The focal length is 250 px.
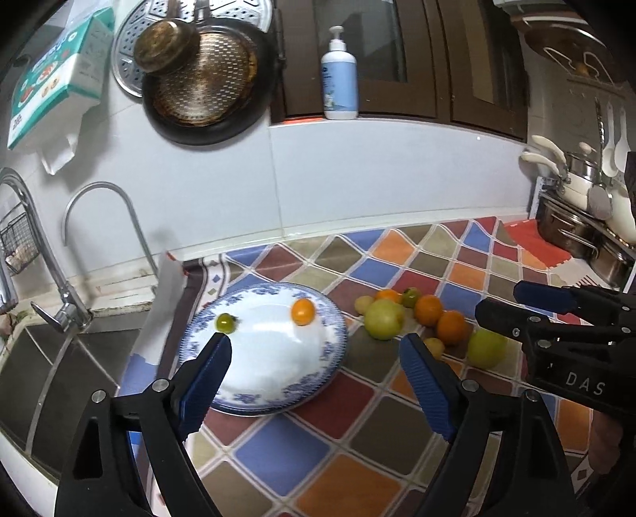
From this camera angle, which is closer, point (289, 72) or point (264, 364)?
point (264, 364)

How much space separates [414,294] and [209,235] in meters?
0.369

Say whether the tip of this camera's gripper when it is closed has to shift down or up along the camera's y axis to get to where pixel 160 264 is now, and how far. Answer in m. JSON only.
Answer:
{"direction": "up", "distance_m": 0.044}

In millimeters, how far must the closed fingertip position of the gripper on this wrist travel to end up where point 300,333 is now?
183

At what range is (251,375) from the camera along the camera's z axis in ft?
0.840

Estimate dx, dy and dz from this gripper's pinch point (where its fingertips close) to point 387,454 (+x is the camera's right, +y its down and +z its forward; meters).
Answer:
(0.067, 0.134, 0.039)

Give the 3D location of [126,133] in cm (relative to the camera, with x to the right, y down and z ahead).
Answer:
(-33.5, -24.1, 28.3)

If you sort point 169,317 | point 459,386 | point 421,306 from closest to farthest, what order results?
point 459,386 < point 421,306 < point 169,317

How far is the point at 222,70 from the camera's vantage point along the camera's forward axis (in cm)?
24.3

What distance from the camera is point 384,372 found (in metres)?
0.249

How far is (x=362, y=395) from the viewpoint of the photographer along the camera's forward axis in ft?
0.749

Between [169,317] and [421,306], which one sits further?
[169,317]

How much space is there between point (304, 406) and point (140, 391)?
8.95 inches

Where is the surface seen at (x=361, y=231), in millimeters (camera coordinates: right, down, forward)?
(86, -72, 450)

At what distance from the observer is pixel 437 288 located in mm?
360

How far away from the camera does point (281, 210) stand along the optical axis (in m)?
0.430

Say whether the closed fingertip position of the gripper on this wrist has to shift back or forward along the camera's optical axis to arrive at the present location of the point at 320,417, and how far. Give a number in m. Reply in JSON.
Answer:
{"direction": "forward", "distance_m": 0.082}

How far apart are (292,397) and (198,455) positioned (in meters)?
0.122

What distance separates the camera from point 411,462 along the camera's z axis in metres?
0.158

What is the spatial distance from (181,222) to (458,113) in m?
0.666

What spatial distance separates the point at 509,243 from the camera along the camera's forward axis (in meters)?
0.453

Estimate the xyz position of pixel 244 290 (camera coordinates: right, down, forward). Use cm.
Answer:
(-11.3, 3.2, 38.0)

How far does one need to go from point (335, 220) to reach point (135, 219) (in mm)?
353

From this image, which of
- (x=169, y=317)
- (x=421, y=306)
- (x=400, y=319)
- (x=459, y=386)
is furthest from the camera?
(x=169, y=317)

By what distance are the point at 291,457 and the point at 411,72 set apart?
67.0 cm

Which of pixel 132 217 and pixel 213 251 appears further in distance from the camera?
pixel 213 251

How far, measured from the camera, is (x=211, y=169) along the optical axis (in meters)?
0.364
